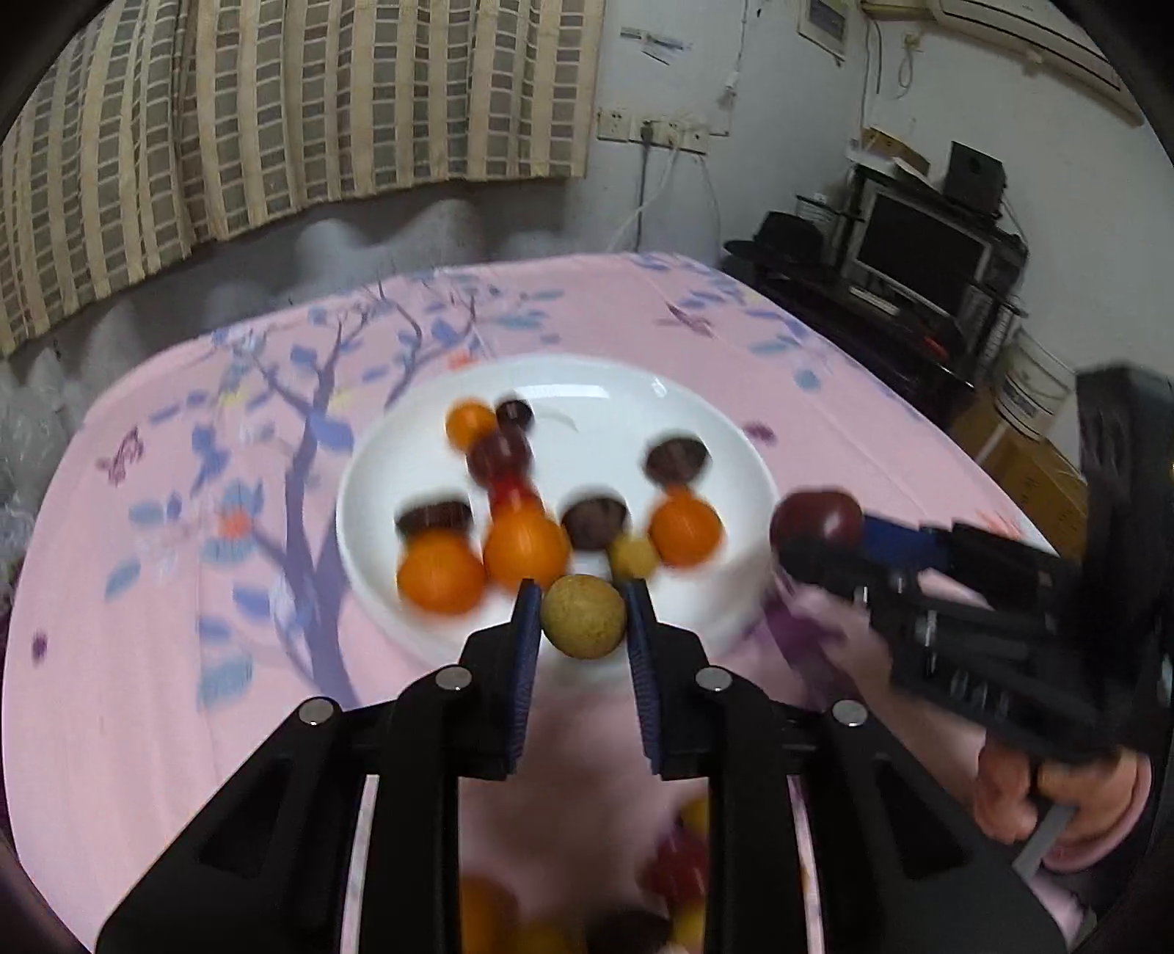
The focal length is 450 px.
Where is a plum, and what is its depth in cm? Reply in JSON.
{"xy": [817, 514], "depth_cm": 15.6}
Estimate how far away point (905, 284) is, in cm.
103.5
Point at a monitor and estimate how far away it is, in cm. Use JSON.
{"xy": [924, 250], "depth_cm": 93.4}
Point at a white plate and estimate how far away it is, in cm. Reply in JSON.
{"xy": [608, 397], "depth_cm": 33.7}
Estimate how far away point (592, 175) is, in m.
0.889
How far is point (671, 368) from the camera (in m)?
0.403
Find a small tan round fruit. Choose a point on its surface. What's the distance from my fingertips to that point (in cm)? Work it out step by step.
Where the fingertips would meet: pixel (580, 600), depth ~ 13.1 cm
Small tan round fruit: pixel (583, 615), depth ~ 10.9 cm
Forward = object depth - fingertip depth = 10.9 - 13.1 = -2.2 cm
Right of the fingertips ~ 0.1 cm
Down from the fingertips ~ -0.2 cm
Distance = sqrt(forward**2 + right**2 + down**2) = sqrt((-2.2)**2 + 0.1**2 + (-0.2)**2) = 2.2 cm
